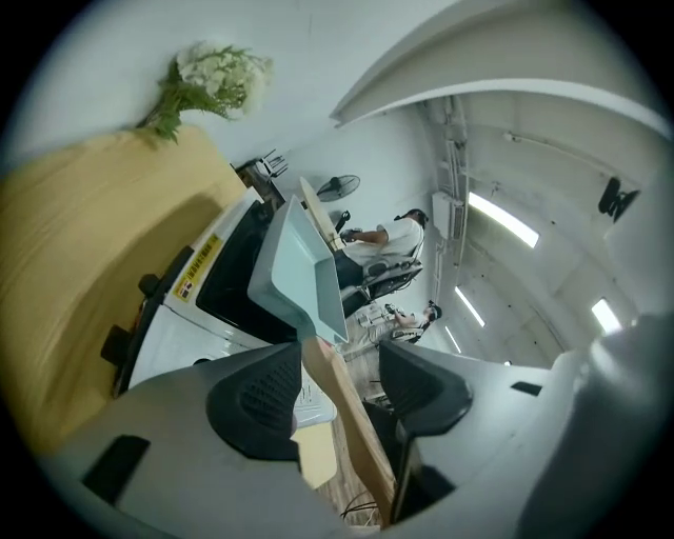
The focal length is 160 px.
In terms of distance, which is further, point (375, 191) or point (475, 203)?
point (375, 191)

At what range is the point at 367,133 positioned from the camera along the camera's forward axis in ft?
6.781

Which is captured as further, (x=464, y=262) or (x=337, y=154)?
(x=464, y=262)

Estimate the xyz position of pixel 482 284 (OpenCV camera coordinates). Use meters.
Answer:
(3.567, 0.425, 3.129)

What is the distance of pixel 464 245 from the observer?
3244 mm

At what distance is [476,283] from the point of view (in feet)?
11.057

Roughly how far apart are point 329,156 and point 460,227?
2753mm

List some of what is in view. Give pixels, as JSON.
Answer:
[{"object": "handle", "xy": [353, 421]}]

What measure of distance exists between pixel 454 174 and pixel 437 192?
68.7 centimetres

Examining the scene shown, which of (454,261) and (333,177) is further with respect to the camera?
(454,261)

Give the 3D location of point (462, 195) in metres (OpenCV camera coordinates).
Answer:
(2.269, -1.325, 2.322)

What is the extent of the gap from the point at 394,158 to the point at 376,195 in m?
0.735

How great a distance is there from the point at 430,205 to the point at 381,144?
5.516 ft

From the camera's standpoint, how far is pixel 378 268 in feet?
3.692

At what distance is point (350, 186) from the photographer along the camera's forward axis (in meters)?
2.467

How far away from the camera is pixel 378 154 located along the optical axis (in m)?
2.301

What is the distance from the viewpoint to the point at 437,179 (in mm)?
2665

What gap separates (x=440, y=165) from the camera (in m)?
2.415
